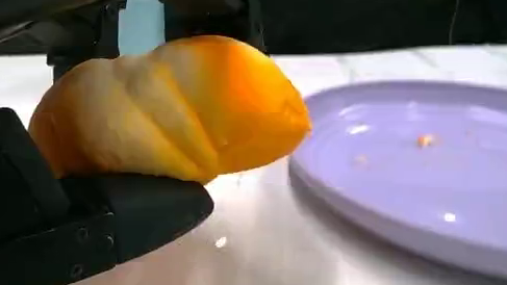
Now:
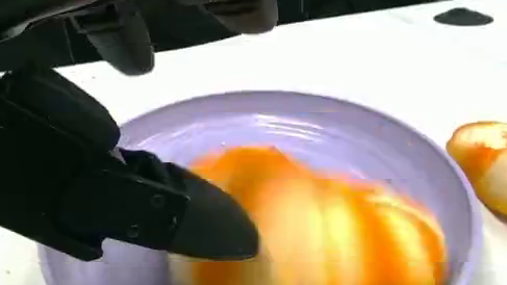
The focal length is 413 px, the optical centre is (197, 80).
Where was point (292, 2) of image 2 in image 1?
[439, 35]
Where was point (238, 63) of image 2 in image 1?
[406, 73]
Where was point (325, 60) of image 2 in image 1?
[503, 79]
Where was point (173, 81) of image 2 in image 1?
[341, 79]
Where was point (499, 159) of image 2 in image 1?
out of view
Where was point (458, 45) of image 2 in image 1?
out of view
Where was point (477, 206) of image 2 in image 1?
out of view
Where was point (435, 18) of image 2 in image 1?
out of view
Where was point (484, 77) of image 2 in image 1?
out of view
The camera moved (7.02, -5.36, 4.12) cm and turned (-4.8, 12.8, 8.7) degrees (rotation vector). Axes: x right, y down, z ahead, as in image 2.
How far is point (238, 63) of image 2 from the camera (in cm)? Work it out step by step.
Match in image 1: (406, 73)
Lens distortion: small
Corrected for the turn = (406, 73) rotated by (4.8, -12.8, -8.7) degrees = (296, 18)
Parallax in x = 296 − 238 = 58 px
Pixels from centre = 296 − 197 = 99 px
Depth = (focal length × move right − pixels from centre × move ahead) ÷ parallax = (413 × 7.02 − 99 × 4.12) ÷ 58 = (2899.26 − 407.88) ÷ 58 = 2491.38 ÷ 58 = 43.0 cm
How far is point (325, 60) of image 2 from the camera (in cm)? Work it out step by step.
Match in image 1: (503, 79)
Lens distortion: too large to triangulate
Depth by eye ≈ 40.0 cm
